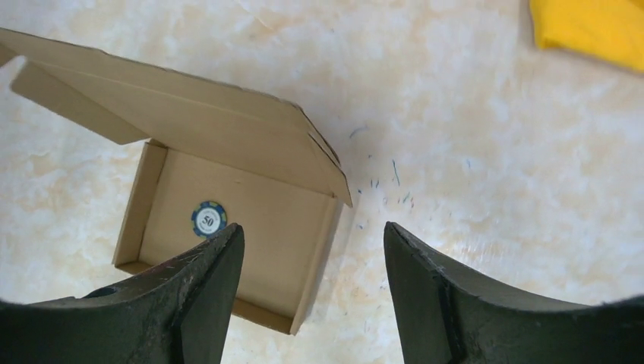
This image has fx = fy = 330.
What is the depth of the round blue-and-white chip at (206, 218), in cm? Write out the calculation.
Real span ≈ 4.0 cm
Edges: (192, 228), (223, 208)
Span in pixels = √((223 − 192)² + (228 − 208)²) = 37 px
Depth = focal length × real span ÷ span in pixels = 330 × 4.0 ÷ 37 = 35.7 cm
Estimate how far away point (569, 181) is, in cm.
28.7
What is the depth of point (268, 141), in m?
0.202
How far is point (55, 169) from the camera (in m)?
0.385
